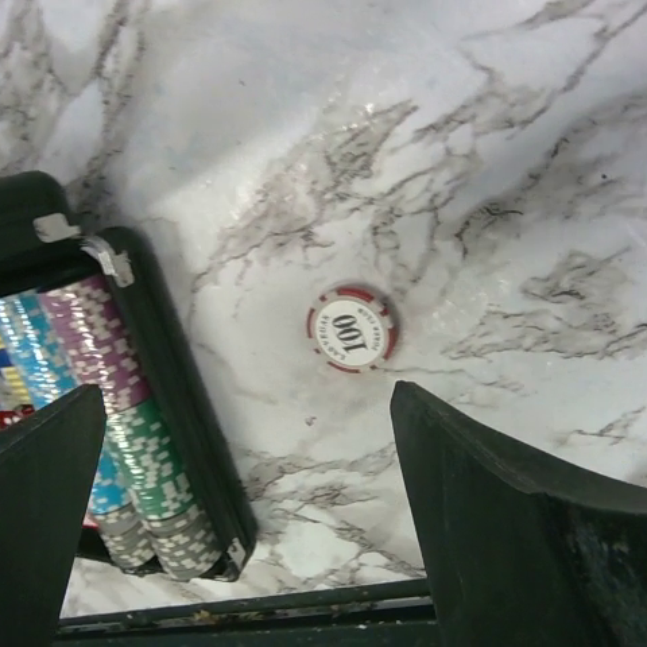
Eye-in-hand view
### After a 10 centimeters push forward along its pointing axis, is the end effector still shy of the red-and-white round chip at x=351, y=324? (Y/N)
N

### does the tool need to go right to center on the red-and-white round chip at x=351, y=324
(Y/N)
Y

